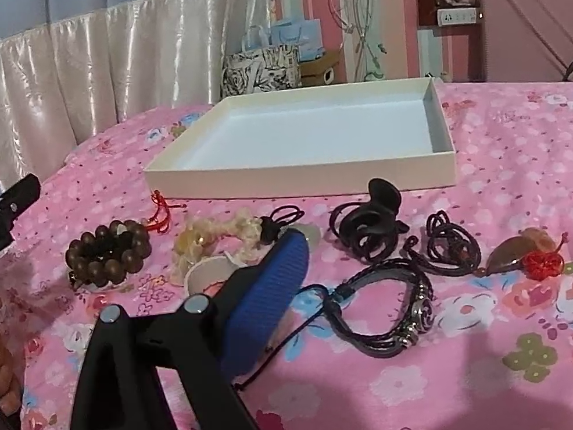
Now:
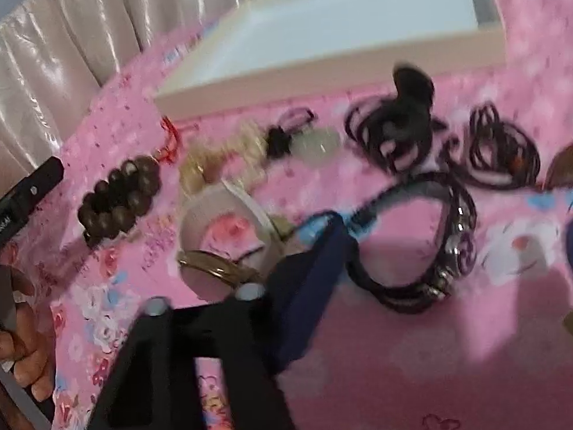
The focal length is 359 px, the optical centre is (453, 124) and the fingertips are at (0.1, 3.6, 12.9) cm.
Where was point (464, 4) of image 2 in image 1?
[421, 131]
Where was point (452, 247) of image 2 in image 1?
[417, 309]
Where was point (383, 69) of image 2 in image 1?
[353, 181]
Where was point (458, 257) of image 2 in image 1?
[421, 316]
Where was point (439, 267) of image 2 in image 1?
[406, 324]
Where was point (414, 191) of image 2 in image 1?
[384, 273]
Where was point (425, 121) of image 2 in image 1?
[392, 222]
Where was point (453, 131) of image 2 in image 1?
[413, 233]
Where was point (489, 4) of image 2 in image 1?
[442, 132]
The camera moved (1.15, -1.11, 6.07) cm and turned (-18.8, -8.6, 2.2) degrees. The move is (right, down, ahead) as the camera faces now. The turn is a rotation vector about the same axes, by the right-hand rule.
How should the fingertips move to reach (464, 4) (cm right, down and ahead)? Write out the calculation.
Match in image 1: (421, 131)
Lens distortion: small
Corrected for the turn = (421, 131) rotated by (18.8, 8.6, -2.2) degrees = (473, 10)
Disparity in x = 473 − 464 = 9 px, too small to triangulate
Estimated depth ≈ 34.5 cm
Right of the camera ≈ 1.0 cm
Down from the camera ≈ -12.0 cm
Offset = (right, down, depth) − fingertips = (1.0, -12.0, 34.5) − (0.1, 3.6, 12.9) = (0.9, -15.6, 21.6) cm
Between the fingers? no
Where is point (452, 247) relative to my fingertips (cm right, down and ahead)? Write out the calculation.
Match in image 1: (417, 309)
Lens distortion: too large to triangulate
Estimated depth ≈ 14.0 cm
Right of the camera ≈ 0.0 cm
Down from the camera ≈ 5.0 cm
Offset = (right, down, depth) − fingertips = (0.0, 5.0, 14.0) − (0.1, 3.6, 12.9) = (-0.1, 1.4, 1.1) cm
Between the fingers? maybe
